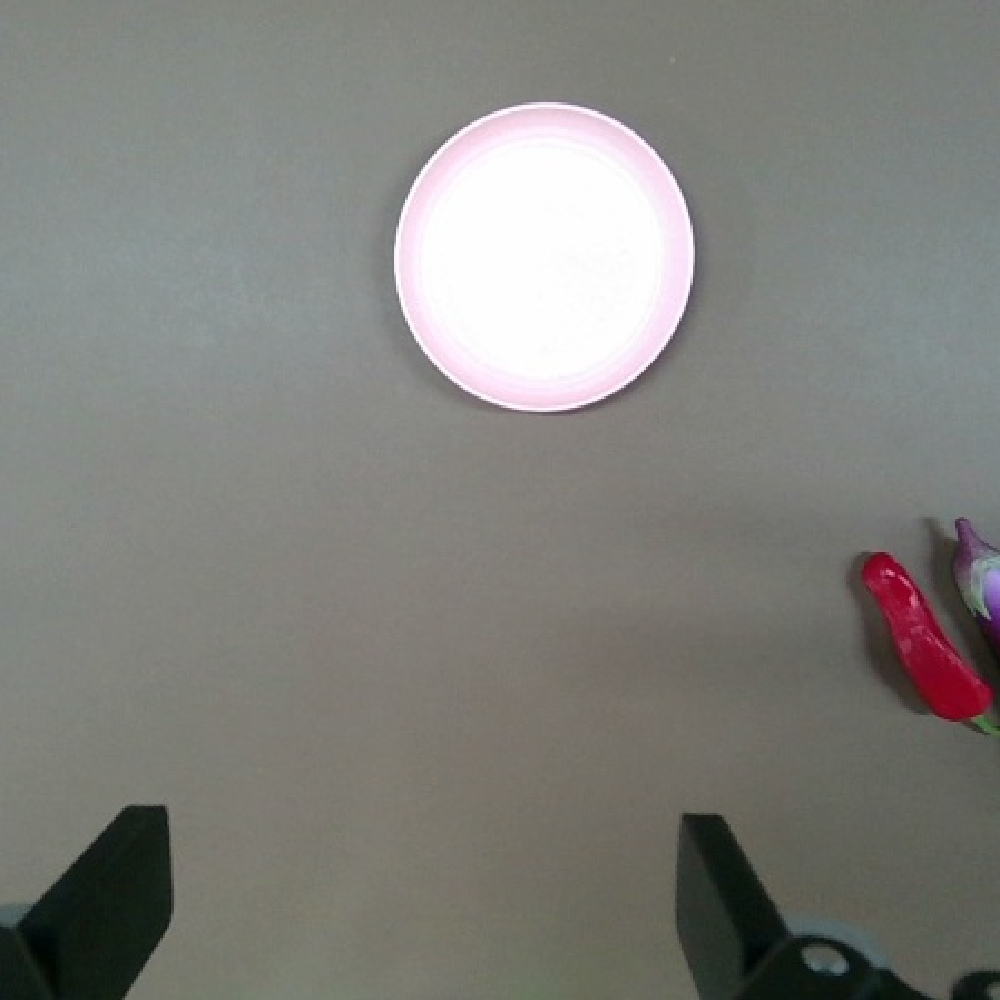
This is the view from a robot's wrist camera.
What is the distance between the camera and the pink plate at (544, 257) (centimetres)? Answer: About 58.6 centimetres from the camera.
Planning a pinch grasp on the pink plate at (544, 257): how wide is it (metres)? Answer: Something like 0.198 metres.
